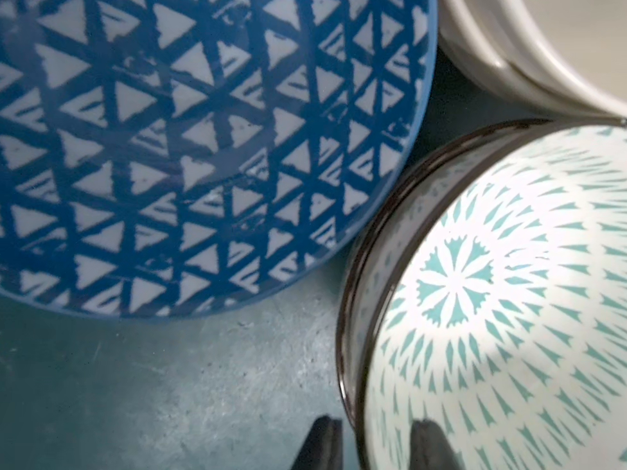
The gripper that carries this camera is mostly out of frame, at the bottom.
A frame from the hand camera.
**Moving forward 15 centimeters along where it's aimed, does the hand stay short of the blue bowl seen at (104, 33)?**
Nope.

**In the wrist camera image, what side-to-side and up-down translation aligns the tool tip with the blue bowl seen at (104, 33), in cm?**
7.5 left and 7.3 up

